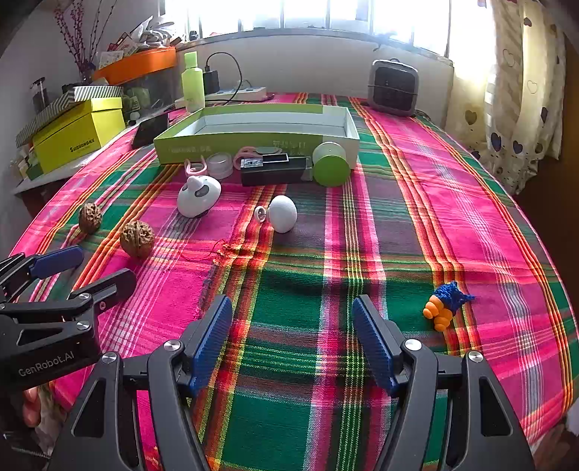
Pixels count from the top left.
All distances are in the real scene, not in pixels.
straight-line distance the spot at pixel (406,79) to the spot at pixel (400,253): 47 cm
the spot at pixel (272,425) depth: 8 cm
shallower of the spot at pixel (254,285) and the spot at pixel (406,79): the spot at pixel (254,285)
the spot at pixel (122,119) z-depth: 45 cm
camera-to-spot at pixel (448,317) distance: 10 cm
